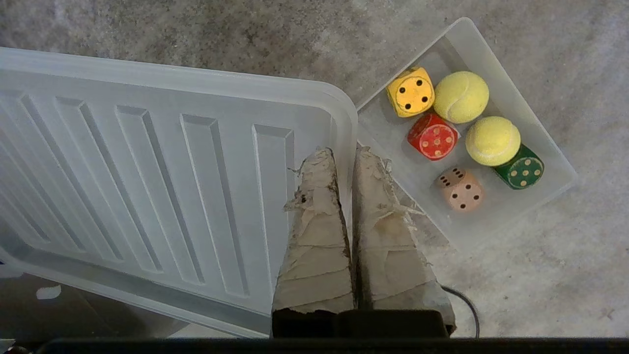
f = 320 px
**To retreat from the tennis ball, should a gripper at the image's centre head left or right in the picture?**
left

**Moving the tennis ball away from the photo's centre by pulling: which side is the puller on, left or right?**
right

